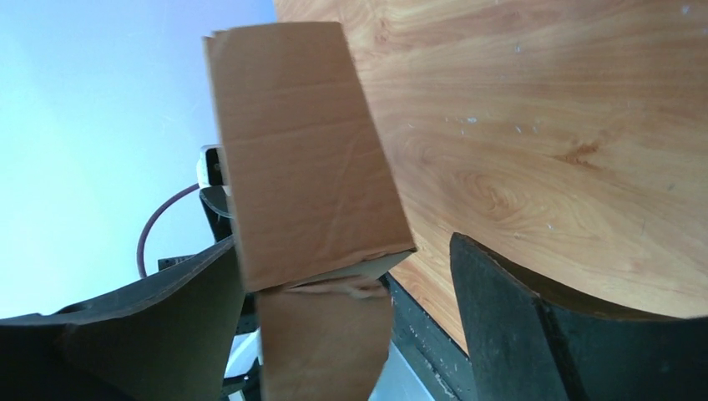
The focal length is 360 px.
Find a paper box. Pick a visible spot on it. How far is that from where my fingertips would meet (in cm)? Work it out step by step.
Where the fingertips would meet: at (336, 242), depth ≈ 14.9 cm
Paper box: at (323, 231), depth ≈ 10.5 cm
Ahead = object depth − fingertip depth = 10.5 − 14.9 = -4.4 cm
Right of the fingertips ≈ -0.2 cm
Down from the fingertips ≈ -0.8 cm
Straight-line distance = √(ahead² + right² + down²) = √((-4.4)² + (-0.2)² + (-0.8)²) = 4.5 cm
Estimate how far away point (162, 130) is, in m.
0.670
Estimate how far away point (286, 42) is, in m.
0.123
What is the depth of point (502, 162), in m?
0.207
